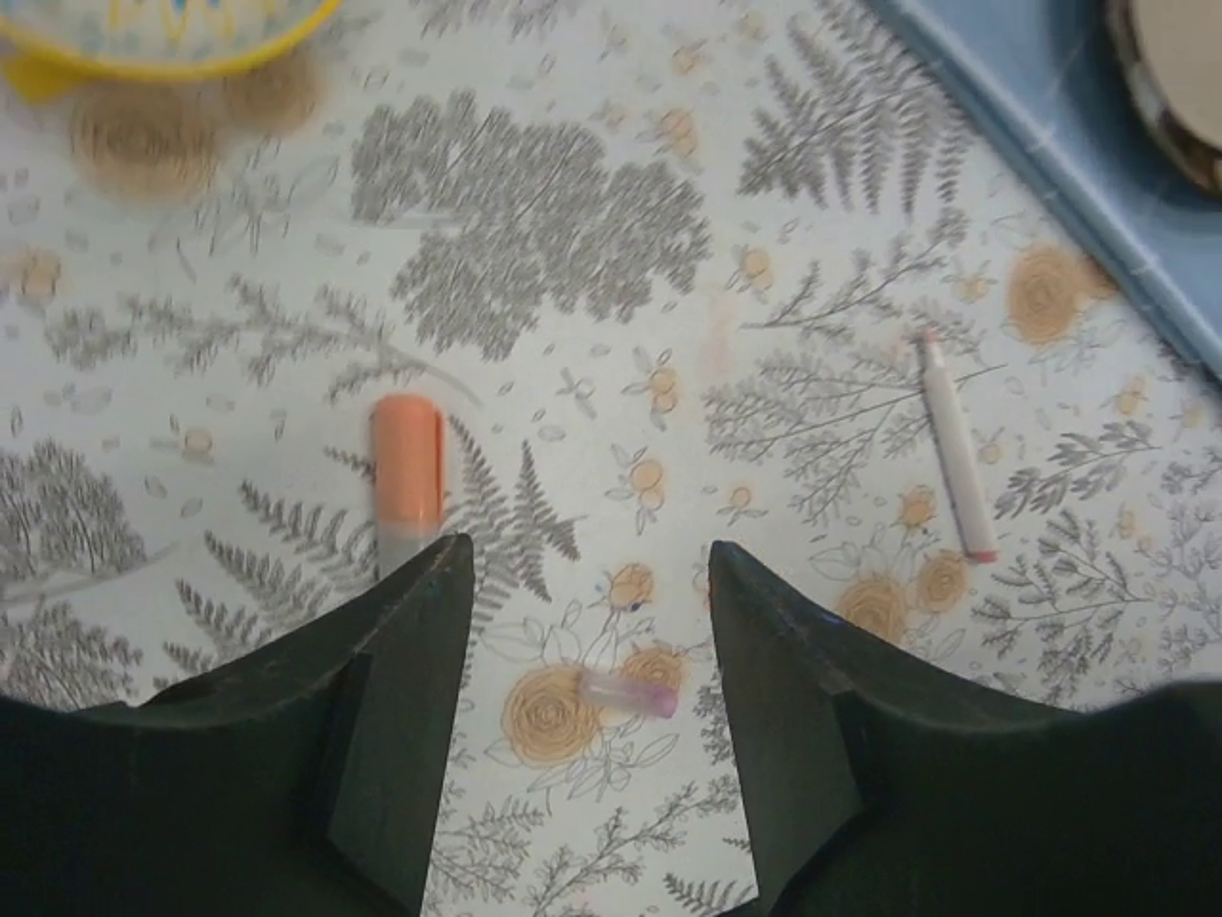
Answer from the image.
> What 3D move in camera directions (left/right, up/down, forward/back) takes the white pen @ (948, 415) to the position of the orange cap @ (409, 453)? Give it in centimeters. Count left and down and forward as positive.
(21.3, 1.8, -8.3)
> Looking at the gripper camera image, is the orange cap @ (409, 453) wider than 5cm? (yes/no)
no
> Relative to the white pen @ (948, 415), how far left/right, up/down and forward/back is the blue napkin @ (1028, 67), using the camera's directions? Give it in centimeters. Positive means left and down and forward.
(-3.5, -15.1, -0.3)
